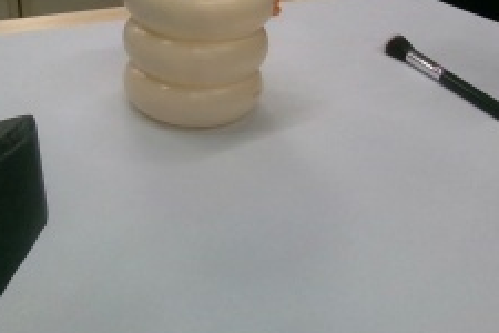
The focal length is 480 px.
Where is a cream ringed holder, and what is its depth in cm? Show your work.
Location: (196, 41)
Opposite edges: (125, 42), (267, 42)
Size in pixels = 267 - 125 = 142 px
Actual size ≈ 9.5 cm
Depth = focal length · actual size / size in pixels = 480 · 9.5 / 142 = 32.1 cm
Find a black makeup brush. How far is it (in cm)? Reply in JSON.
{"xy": [451, 76], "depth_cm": 43.1}
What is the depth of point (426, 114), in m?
0.384
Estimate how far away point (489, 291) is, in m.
0.230
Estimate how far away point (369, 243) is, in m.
0.253
